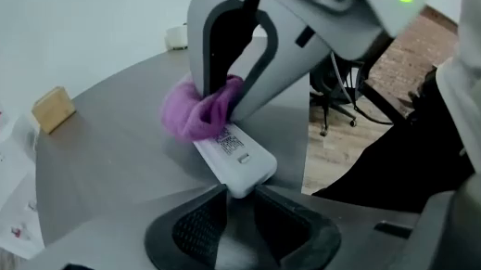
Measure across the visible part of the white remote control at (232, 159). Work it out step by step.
Actual size ~ 4.1 cm
Opposite edges: (214, 173), (256, 141)
Size in the image = sqrt((256 - 214)**2 + (173 - 141)**2) = 53 px
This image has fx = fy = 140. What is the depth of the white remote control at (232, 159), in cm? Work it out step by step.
Depth = focal length * actual size / size in the image = 140 * 4.1 / 53 = 10.8 cm
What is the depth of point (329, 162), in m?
0.87
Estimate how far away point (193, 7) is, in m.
0.10
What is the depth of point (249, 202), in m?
0.10
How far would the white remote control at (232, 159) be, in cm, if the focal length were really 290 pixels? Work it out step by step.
Depth = focal length * actual size / size in the image = 290 * 4.1 / 53 = 22.4 cm
